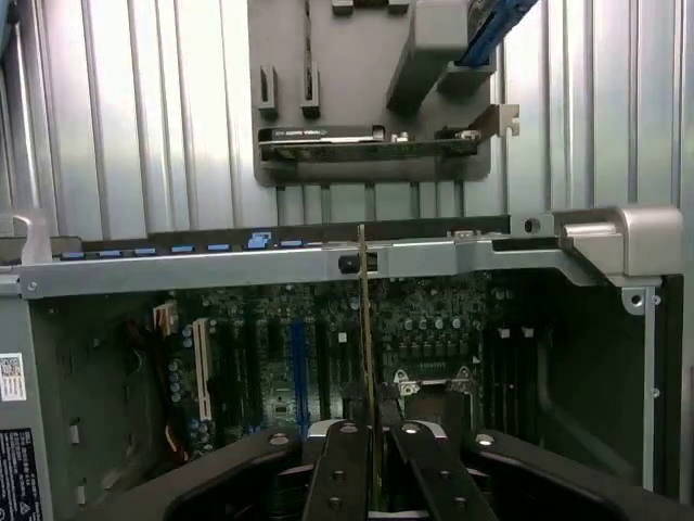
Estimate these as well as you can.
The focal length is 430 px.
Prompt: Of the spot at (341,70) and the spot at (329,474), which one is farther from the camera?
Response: The spot at (341,70)

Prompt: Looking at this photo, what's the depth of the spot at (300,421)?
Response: About 37 cm

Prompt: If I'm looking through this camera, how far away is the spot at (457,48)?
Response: About 23 cm

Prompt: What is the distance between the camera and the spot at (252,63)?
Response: About 37 cm

